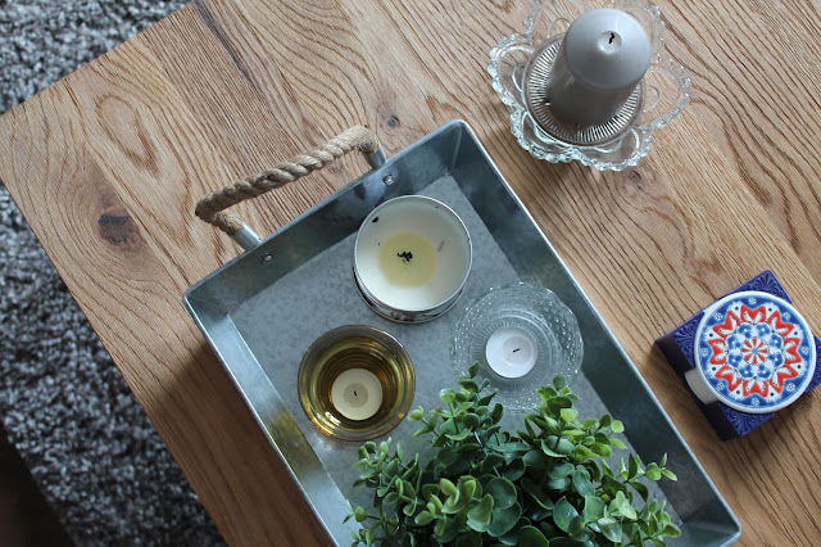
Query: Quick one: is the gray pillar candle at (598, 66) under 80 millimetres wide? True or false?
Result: True.
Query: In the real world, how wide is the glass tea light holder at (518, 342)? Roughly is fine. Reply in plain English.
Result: The real-world width of the glass tea light holder at (518, 342) is close to 95 millimetres.
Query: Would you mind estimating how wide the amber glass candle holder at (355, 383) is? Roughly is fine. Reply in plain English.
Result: For the amber glass candle holder at (355, 383), the width is 83 millimetres.
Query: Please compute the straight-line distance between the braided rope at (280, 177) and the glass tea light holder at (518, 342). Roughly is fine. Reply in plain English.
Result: Taking depth into account, the braided rope at (280, 177) and the glass tea light holder at (518, 342) are 224 millimetres apart.
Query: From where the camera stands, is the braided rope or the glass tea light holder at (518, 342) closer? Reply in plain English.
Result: Between the braided rope and the glass tea light holder at (518, 342), the one more in the foreground is the braided rope.
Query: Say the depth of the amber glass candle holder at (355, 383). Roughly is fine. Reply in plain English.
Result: The z-distance from the camera to the amber glass candle holder at (355, 383) is 822 millimetres.
